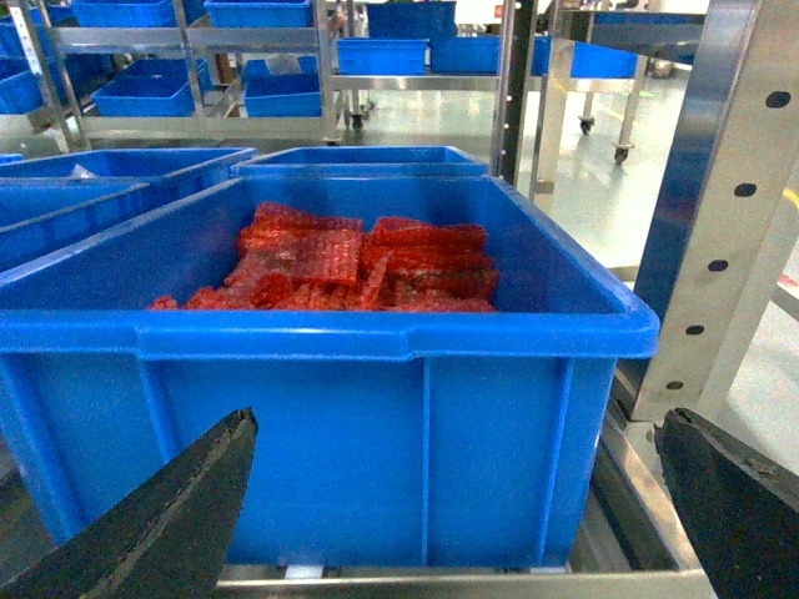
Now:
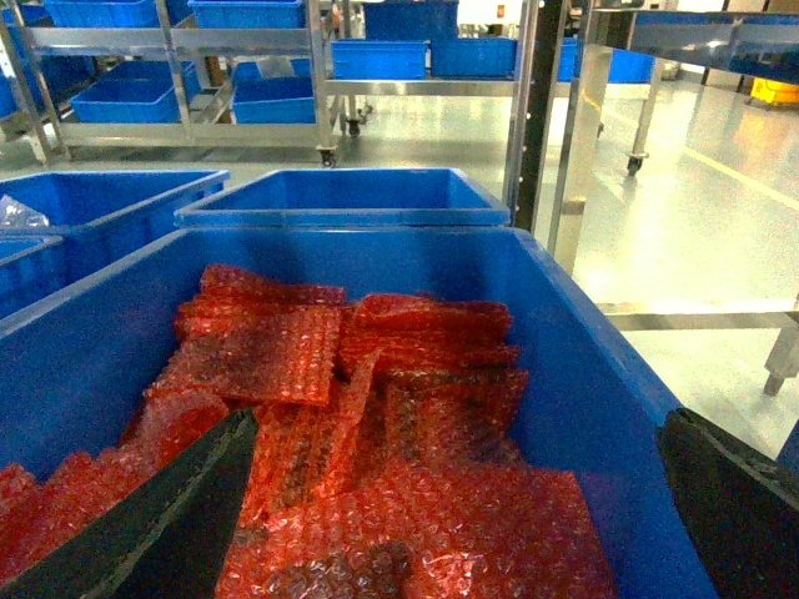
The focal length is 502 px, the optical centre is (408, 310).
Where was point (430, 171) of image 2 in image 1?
[428, 148]
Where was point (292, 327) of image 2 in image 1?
[326, 241]
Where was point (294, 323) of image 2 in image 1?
[327, 238]
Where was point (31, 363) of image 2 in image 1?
[166, 239]
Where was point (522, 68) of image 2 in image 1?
[502, 59]
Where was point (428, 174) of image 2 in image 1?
[427, 150]
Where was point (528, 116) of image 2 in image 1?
[508, 99]
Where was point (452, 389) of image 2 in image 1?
[443, 284]
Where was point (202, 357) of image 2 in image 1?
[262, 260]
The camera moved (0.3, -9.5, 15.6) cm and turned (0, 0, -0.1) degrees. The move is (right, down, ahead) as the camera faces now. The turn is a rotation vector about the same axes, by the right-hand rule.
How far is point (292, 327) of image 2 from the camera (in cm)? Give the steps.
Match in image 1: (326, 241)
Lens distortion: small
With the camera's turn undone = (326, 241) rotated by (0, 0, 0.1) degrees = (326, 241)
Disparity in y = 241 - 327 = -86 px
Pixels from centre = 241 - 310 = -69 px
Depth = (focal length * move down - pixels from centre * move ahead) / disparity = (502 * (-9.5) - (-69) * 15.6) / (-86) = (-4769 - (-1076.4)) / (-86) = -3692.6 / (-86) = 42.9 cm
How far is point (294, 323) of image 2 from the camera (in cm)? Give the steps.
Match in image 1: (327, 238)
Lens distortion: small
With the camera's turn undone = (327, 238) rotated by (0, 0, 0.1) degrees = (327, 238)
Disparity in y = 238 - 323 = -85 px
Pixels from centre = 238 - 310 = -72 px
Depth = (focal length * move down - pixels from centre * move ahead) / disparity = (502 * (-9.5) - (-72) * 15.6) / (-85) = (-4769 - (-1123.2)) / (-85) = -3645.8 / (-85) = 42.9 cm
